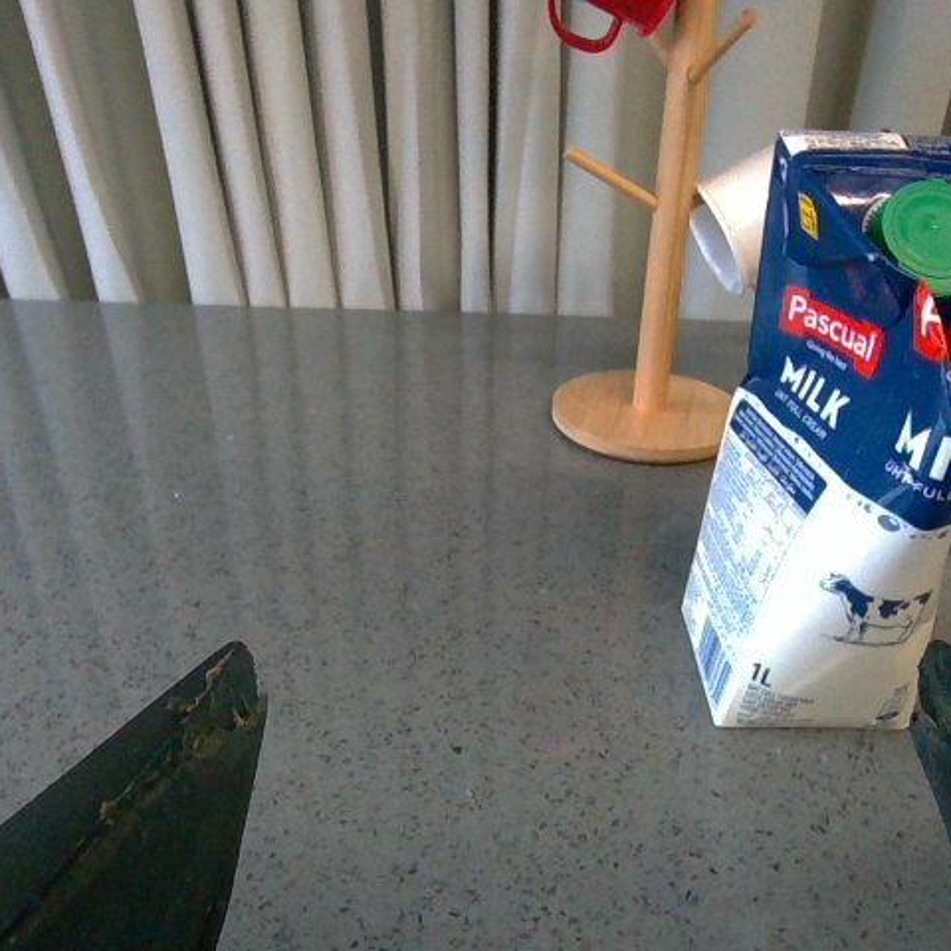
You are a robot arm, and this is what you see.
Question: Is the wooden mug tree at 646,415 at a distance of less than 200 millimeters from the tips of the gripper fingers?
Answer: Nope

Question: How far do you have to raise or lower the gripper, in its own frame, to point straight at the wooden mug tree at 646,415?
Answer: 147 millimeters down

